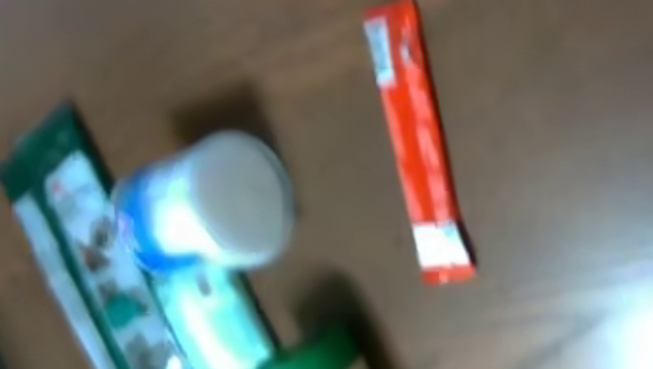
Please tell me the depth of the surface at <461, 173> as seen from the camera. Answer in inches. The depth is 13.3 inches.
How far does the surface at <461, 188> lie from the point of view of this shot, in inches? 13.4 inches from the camera.
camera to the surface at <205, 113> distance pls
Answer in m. I'd say 0.442 meters.
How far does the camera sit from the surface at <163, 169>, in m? Somewhere near 0.387 meters.
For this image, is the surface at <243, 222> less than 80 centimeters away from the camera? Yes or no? Yes
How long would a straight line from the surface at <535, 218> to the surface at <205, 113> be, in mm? Approximately 237 millimeters.
